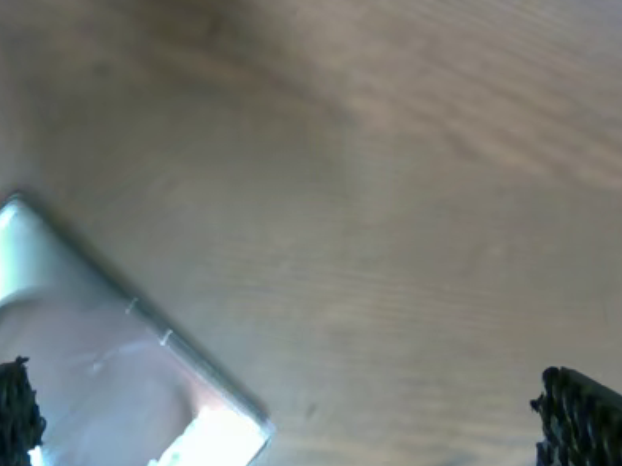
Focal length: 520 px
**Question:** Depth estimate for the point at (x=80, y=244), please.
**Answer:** 23 cm

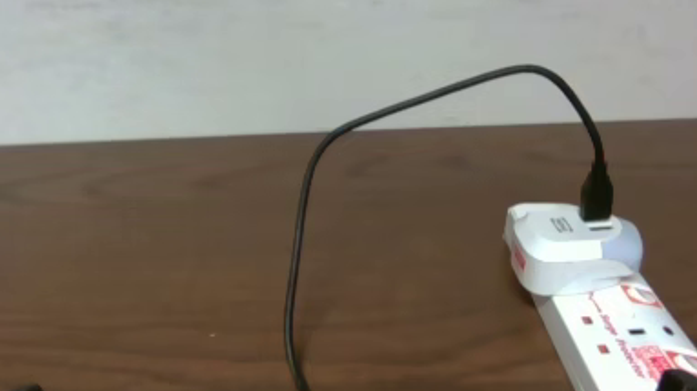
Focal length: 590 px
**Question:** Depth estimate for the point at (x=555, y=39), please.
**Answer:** 59 cm

